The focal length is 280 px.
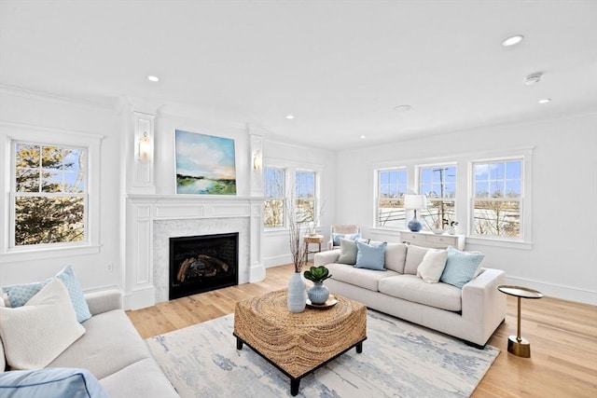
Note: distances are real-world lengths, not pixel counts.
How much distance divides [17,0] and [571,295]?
6.57m

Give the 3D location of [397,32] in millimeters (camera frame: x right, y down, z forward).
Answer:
(734, -1234, 2096)

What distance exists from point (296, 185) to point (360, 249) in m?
2.73

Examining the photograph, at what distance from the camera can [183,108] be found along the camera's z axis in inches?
151

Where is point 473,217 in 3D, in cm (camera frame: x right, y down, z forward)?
(309, 33, 500)

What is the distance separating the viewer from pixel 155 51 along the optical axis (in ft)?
7.88

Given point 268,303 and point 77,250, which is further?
point 77,250

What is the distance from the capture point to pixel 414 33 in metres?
2.11

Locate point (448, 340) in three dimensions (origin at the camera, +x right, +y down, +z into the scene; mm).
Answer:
(1496, 1417, 2834)

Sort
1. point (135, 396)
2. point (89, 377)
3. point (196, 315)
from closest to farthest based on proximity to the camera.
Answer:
point (89, 377) → point (135, 396) → point (196, 315)

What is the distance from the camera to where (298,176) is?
640cm

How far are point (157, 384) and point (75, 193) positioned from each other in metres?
3.32

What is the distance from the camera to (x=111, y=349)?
1783mm

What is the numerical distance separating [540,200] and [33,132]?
6.93 m

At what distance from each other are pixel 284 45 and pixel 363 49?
65 cm

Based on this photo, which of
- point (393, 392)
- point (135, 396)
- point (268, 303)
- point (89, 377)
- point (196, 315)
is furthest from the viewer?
point (196, 315)

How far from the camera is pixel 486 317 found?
267 cm

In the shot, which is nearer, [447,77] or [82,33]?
[82,33]

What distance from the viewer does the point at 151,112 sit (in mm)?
3686

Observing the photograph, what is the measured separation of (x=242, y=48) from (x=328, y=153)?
474 centimetres

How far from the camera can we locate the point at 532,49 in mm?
2295

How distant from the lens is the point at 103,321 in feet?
7.08
